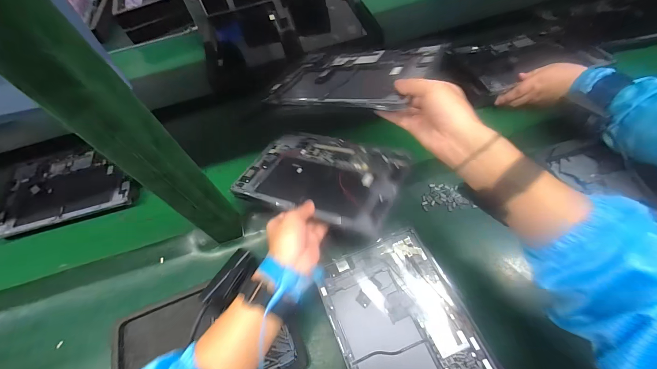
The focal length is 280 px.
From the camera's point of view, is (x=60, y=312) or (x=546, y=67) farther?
(x=546, y=67)

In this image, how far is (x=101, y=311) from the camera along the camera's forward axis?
42.5cm

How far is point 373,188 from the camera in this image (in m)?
0.405

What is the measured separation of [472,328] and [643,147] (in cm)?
35.0

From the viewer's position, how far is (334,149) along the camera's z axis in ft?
1.590

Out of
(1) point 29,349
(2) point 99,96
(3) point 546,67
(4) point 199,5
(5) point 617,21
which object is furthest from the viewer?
(4) point 199,5

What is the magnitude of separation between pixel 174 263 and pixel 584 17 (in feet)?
3.521

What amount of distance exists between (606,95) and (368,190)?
40.9cm

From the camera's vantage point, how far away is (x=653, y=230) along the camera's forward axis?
0.227 metres

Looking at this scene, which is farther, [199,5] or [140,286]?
[199,5]

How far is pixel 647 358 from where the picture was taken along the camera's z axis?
20.8 cm

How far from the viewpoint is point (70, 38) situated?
0.647 feet

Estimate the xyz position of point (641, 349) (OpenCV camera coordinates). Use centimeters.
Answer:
(23.3, 12.4, 21.0)

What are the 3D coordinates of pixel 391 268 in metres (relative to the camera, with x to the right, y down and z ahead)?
(0.092, 0.123, 0.411)

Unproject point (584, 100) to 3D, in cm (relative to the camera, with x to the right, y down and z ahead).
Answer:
(41.2, -13.5, 45.3)

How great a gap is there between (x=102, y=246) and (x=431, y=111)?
0.565 metres

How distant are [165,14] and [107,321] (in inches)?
31.26

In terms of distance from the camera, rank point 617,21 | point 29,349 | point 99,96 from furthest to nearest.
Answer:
point 617,21, point 29,349, point 99,96

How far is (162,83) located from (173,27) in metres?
0.309

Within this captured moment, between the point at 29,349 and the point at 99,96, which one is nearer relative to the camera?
the point at 99,96

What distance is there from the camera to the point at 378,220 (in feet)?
1.184

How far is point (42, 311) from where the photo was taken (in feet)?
1.409

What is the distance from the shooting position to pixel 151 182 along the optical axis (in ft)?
0.969
